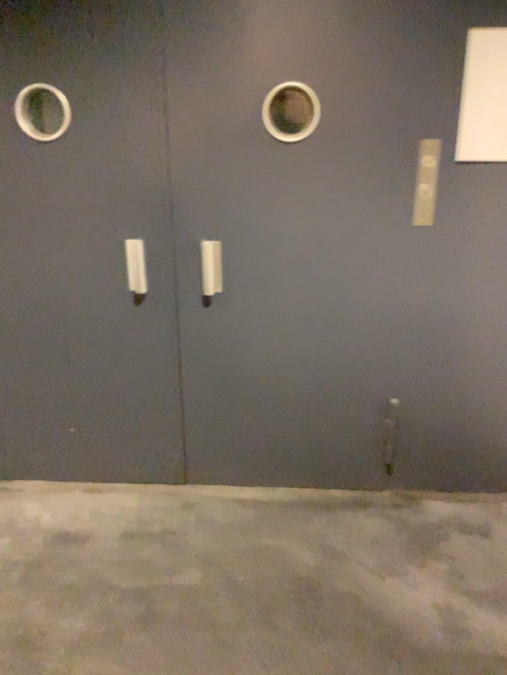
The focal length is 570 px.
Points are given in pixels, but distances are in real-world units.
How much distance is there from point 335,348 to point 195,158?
92 centimetres

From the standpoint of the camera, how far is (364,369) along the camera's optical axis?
7.63ft

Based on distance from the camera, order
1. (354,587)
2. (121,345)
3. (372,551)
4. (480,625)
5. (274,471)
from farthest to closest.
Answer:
1. (274,471)
2. (121,345)
3. (372,551)
4. (354,587)
5. (480,625)

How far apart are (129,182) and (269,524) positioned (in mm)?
1440

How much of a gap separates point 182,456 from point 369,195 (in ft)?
4.46

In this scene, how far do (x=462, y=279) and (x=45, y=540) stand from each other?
74.6 inches

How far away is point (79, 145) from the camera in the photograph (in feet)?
6.79

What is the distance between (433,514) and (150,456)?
123cm

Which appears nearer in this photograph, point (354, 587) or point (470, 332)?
point (354, 587)

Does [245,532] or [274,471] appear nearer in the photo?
[245,532]

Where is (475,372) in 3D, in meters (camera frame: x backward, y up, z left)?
(-2.31, -0.17, -0.91)

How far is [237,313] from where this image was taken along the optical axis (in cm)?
227

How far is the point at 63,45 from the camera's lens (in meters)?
1.96

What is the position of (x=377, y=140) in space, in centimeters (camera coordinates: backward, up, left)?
(-202, 68, -45)

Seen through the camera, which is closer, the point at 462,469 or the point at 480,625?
the point at 480,625

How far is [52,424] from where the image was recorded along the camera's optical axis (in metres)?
2.49

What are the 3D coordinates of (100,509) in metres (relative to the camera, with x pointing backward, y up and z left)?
(-2.36, -0.75, 0.63)

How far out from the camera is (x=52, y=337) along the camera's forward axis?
234 cm

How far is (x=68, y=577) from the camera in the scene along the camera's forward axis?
6.58 feet

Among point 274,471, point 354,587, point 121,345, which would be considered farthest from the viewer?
point 274,471

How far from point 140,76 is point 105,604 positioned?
181cm

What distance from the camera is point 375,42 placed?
6.25 feet

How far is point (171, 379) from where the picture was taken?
2383mm
